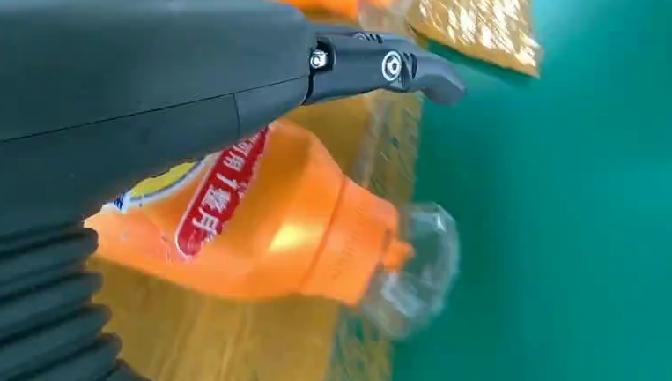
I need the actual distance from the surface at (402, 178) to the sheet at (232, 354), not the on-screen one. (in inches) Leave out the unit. 5.2
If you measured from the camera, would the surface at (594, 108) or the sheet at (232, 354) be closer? sheet at (232, 354)
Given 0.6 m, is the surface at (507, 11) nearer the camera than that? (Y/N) Y
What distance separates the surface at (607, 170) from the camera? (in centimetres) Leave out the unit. 26.0
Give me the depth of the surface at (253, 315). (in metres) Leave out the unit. 0.196
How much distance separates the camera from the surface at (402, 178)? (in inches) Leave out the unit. 9.0
